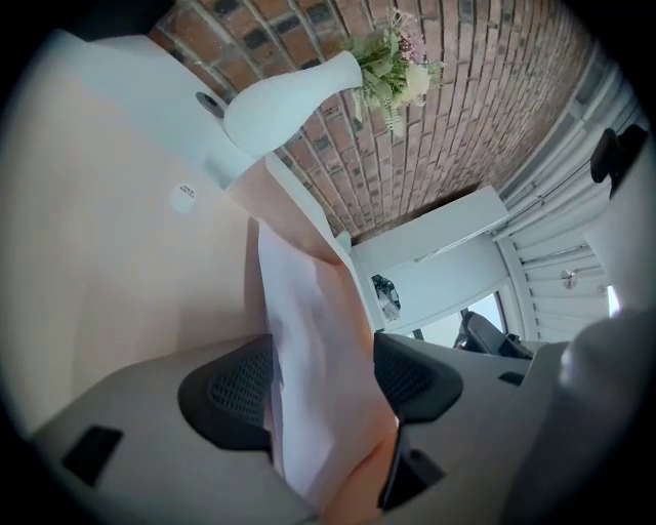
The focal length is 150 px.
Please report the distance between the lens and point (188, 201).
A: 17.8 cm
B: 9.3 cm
B
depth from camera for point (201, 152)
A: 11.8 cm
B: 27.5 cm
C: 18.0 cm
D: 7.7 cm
A
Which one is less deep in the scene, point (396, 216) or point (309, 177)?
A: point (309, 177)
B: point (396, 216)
A
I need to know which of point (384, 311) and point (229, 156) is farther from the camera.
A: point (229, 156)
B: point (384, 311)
B
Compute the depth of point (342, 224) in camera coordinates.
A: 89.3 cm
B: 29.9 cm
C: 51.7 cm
A
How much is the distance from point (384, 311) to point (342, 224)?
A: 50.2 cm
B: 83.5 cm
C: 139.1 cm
B
